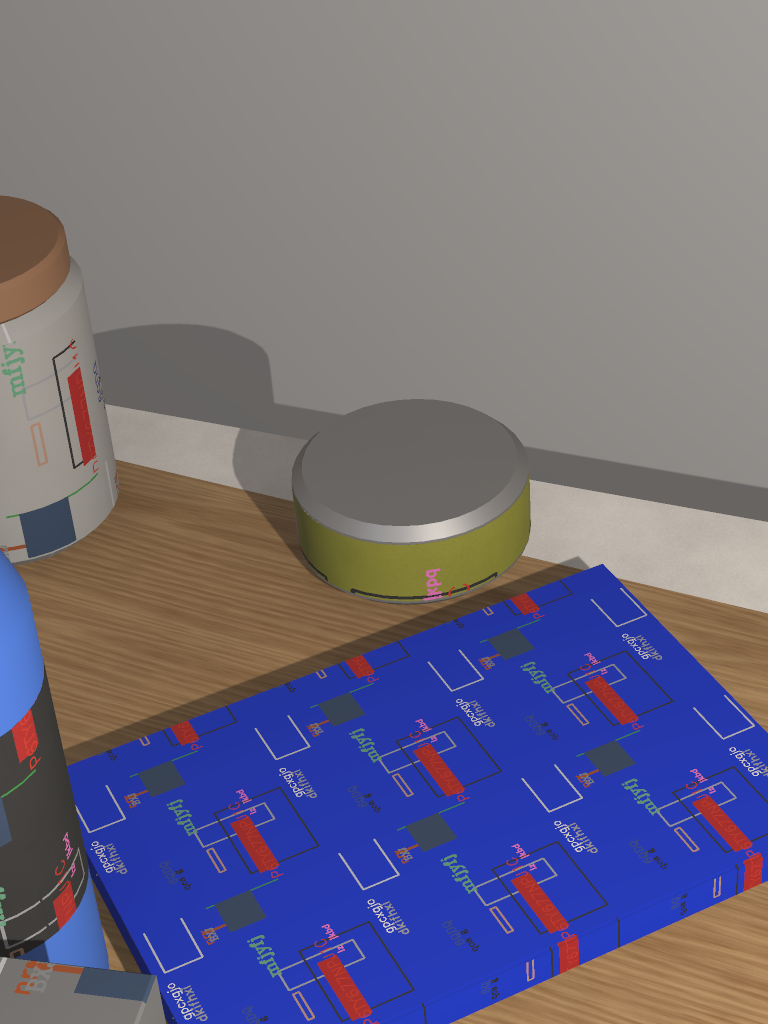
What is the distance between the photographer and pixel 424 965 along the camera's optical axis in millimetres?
576

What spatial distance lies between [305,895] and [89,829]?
74mm

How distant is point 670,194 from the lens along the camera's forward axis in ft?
3.250

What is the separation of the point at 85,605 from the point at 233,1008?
8.07 inches

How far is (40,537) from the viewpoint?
0.742m

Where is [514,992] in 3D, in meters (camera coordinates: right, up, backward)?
(0.037, -0.136, -0.580)

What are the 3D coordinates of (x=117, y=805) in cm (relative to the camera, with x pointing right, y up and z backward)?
(-8.2, -9.1, -63.4)

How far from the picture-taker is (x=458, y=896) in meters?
0.595

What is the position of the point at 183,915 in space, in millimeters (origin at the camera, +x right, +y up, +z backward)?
(-58, -117, -596)

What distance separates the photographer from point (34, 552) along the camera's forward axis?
29.31 inches

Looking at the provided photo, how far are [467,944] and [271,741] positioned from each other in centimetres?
10.5

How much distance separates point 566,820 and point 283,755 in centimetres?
9.3

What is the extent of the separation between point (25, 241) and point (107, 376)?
496 millimetres

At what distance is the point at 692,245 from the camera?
100.3 centimetres

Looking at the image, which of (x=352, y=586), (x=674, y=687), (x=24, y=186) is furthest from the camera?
(x=24, y=186)

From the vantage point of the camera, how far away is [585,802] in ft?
2.041

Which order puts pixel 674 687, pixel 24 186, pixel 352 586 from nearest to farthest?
pixel 674 687
pixel 352 586
pixel 24 186

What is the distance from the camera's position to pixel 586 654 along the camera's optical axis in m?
0.675

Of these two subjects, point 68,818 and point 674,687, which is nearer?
point 68,818

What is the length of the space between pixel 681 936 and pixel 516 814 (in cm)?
6.2

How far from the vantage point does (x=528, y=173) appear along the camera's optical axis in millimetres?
1013

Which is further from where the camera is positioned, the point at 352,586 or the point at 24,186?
the point at 24,186

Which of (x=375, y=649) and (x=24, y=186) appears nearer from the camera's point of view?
(x=375, y=649)
